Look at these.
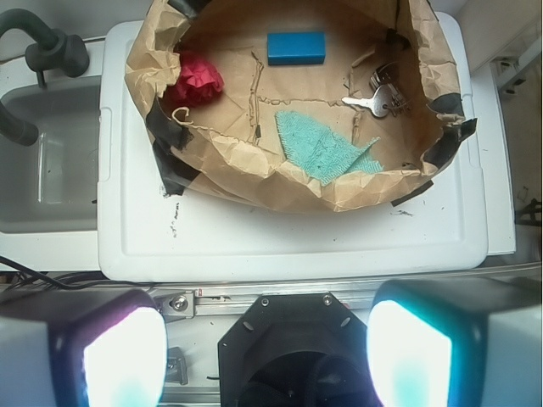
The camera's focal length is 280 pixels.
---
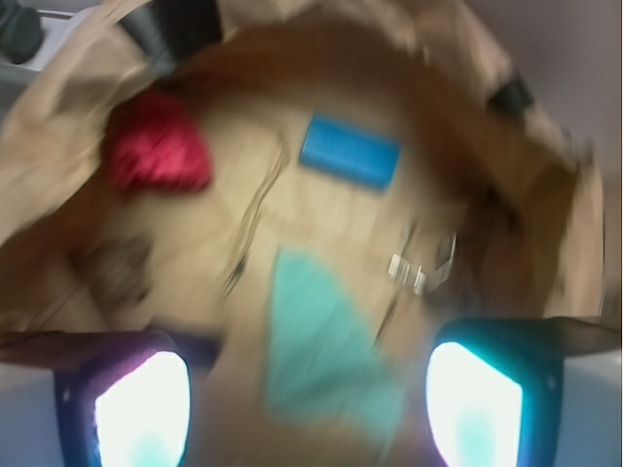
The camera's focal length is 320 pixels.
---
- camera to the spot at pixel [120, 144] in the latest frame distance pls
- 164 mm.
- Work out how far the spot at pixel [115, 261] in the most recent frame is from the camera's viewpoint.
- 198 mm.
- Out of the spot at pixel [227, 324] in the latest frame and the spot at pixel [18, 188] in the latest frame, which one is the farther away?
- The spot at pixel [227, 324] in the latest frame.
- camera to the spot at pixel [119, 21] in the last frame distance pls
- 111 mm.
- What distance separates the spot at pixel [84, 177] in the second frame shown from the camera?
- 112 mm.
